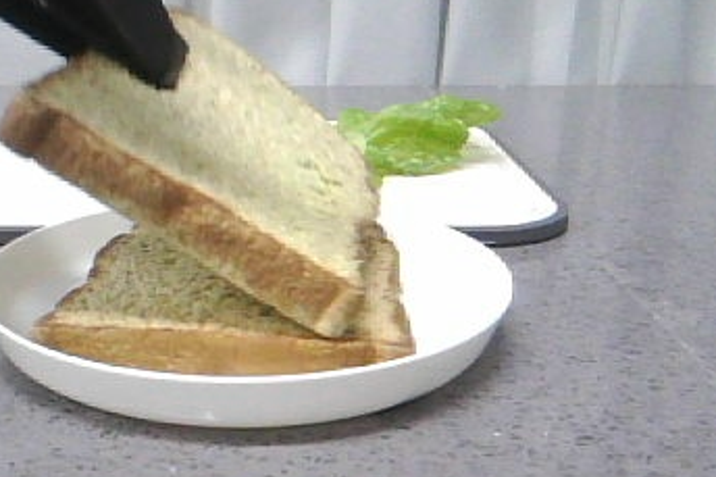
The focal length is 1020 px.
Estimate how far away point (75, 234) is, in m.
0.412
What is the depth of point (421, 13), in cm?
81.8
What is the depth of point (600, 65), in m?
0.856
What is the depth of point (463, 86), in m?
0.843
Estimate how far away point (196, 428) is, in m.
0.287
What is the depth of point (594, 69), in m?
0.859
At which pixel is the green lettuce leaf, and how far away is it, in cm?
(415, 134), 54.6 cm
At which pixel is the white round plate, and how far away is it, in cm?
(456, 292), 37.9 cm
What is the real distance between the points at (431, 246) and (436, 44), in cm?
48.9
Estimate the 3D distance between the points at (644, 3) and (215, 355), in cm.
67.0
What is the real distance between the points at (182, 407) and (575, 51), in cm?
69.4
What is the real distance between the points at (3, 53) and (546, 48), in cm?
44.6
